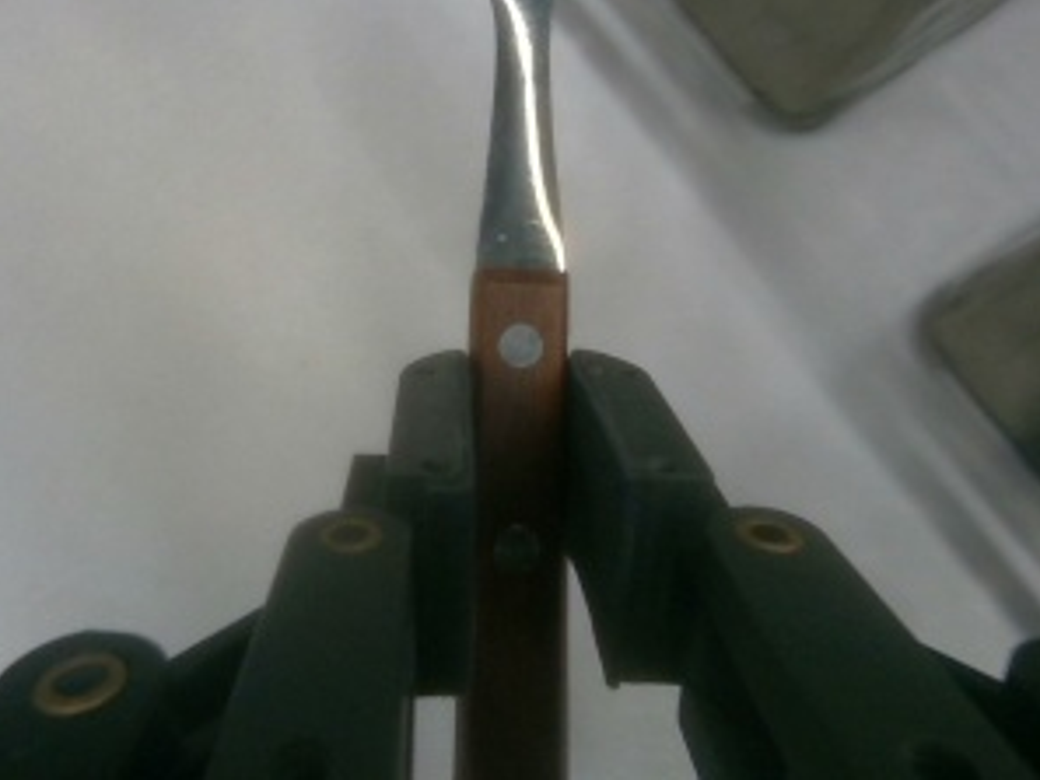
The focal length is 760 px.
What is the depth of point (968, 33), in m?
0.17
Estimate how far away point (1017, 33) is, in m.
0.17
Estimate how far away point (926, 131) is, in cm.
17.1
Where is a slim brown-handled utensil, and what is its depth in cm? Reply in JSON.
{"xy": [509, 718], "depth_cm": 8.5}
